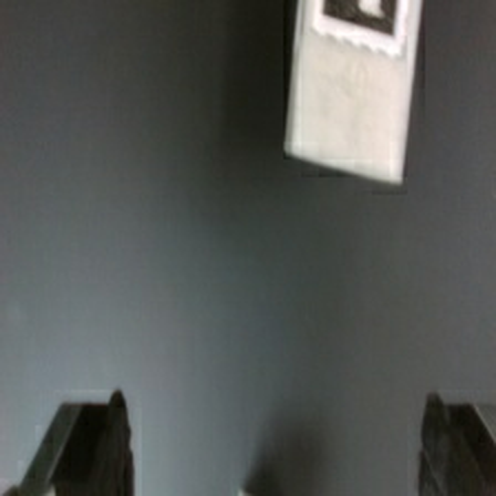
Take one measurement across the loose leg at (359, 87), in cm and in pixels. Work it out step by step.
Actual size ≈ 3.4 cm
Opposite edges: (287, 79), (410, 93)
Size in the image = √((410 - 287)² + (93 - 79)²) = 124 px
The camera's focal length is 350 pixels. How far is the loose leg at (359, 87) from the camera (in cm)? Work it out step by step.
Distance = focal length · actual size / size in the image = 350 · 3.4 / 124 = 9.6 cm
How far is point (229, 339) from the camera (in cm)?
13.5
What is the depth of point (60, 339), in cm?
13.7
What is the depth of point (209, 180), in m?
0.13
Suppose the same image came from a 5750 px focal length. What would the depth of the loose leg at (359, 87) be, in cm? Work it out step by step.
Distance = focal length · actual size / size in the image = 5750 · 3.4 / 124 = 157.7 cm
